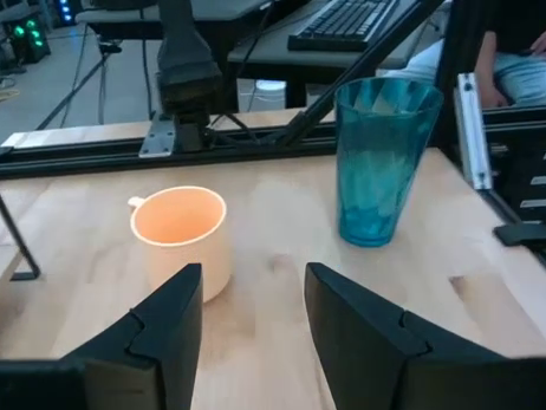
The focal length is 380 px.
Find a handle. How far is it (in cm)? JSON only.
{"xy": [135, 201], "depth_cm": 38.3}
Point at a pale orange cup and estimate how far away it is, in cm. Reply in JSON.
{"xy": [179, 216], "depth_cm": 37.6}
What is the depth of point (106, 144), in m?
0.629
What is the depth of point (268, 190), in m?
0.510
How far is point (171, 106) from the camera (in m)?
0.545
